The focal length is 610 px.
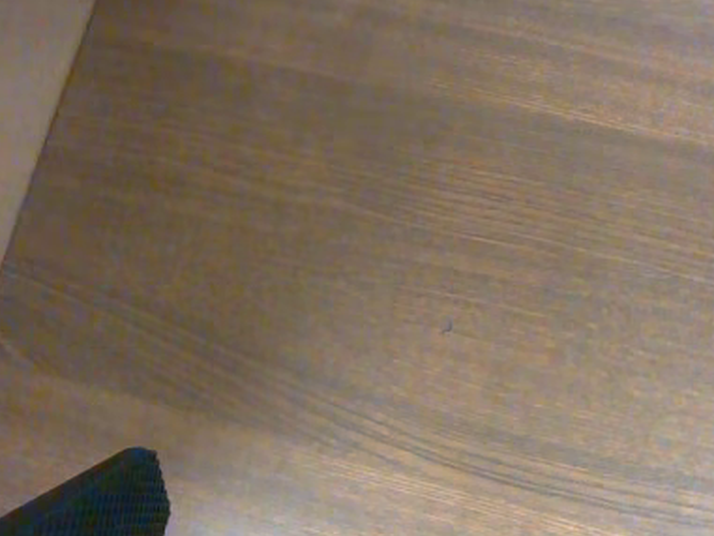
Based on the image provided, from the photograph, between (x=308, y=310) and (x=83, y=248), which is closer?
(x=308, y=310)

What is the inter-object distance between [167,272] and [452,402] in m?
0.239

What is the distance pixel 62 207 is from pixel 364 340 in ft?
0.889

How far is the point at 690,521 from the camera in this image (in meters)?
0.372

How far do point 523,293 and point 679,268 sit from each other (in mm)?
112

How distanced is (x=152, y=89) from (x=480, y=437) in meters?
0.382

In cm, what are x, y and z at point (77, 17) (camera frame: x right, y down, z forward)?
(-23.0, -20.9, 54.6)

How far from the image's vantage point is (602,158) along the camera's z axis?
429mm

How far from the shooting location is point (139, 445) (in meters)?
0.474

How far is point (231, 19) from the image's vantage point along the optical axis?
1.720ft

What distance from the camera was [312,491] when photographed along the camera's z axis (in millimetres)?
437

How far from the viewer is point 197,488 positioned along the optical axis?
0.457 meters

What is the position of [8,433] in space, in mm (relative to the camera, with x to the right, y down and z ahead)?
(-257, 124, 501)

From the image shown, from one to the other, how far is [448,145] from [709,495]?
30.7 cm

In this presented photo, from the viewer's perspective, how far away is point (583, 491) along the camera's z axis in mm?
392

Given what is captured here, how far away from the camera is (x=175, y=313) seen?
1.596ft

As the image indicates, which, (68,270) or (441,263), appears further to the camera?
(68,270)

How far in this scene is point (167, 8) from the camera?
0.541 meters

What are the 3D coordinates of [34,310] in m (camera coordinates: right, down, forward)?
(-0.246, 0.033, 0.515)

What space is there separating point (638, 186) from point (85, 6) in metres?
0.478

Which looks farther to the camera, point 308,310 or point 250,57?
point 250,57
